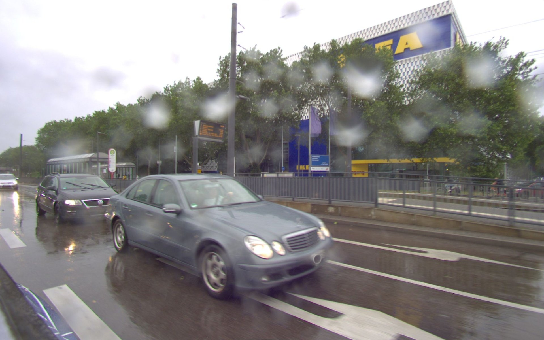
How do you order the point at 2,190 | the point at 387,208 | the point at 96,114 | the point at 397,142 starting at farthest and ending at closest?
the point at 96,114, the point at 397,142, the point at 2,190, the point at 387,208

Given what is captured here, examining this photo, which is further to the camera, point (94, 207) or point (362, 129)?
point (362, 129)

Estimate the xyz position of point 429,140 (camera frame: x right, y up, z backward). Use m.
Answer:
(18.87, 3.26, -33.07)

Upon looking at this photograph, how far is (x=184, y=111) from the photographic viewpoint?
155 ft

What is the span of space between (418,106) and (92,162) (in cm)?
3799

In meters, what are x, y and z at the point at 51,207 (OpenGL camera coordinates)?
(-6.54, -1.14, -8.56)

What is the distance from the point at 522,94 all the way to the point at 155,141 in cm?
5902

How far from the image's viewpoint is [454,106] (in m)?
35.9

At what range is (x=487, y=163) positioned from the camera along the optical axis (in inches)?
1191

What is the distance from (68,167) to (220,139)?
22.6 meters

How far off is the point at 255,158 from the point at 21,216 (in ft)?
118

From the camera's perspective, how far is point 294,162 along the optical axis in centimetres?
7086

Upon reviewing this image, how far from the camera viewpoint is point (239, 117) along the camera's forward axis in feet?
133

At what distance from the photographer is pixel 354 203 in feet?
28.2

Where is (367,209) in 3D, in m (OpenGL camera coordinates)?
(2.75, -1.07, -7.78)

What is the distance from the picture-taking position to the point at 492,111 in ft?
92.5

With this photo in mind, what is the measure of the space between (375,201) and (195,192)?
206 inches

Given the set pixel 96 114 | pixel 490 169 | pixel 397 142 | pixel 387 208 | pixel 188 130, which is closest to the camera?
pixel 387 208

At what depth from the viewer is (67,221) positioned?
8230mm

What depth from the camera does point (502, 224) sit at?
6.02m

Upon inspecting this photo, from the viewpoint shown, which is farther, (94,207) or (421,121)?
(421,121)

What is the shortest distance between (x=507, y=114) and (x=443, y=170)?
24053mm
